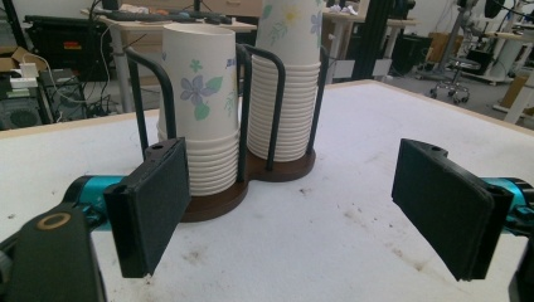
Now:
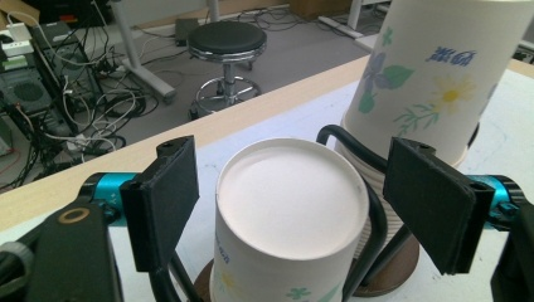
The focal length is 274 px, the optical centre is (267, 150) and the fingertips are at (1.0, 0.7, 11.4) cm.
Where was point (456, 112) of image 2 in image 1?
[295, 27]
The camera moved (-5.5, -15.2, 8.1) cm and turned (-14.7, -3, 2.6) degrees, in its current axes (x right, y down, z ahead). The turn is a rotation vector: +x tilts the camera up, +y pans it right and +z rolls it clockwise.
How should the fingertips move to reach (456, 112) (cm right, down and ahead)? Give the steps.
Same point in image 1: (295, 27)
Lens distortion: small
Corrected for the turn = (295, 27) rotated by (14.7, 3, -2.6) degrees = (307, -74)
Shift in y = -74 − 112 = -186 px
Pixels from centre = -74 − 150 = -224 px
Depth = (focal length × move down − pixels from centre × move ahead) ÷ shift = (274 × (-15.2) − (-224) × 8.1) ÷ (-186) = (-4164.8 − (-1814.4)) ÷ (-186) = -2350.4 ÷ (-186) = 12.6 cm
Right of the camera = (x − centre x) × depth ÷ focal length = (456 − 267) × 12.6 ÷ 274 = 8.7 cm
Down from the camera = (y − centre y) × depth ÷ focal length = (112 − 150) × 12.6 ÷ 274 = -1.7 cm
From the fingertips = (right, down, depth) − fingertips = (8.7, -1.7, 12.6) − (1.0, 0.7, 11.4) = (7.7, -2.4, 1.2) cm
Would the fingertips close on that exact spot? no
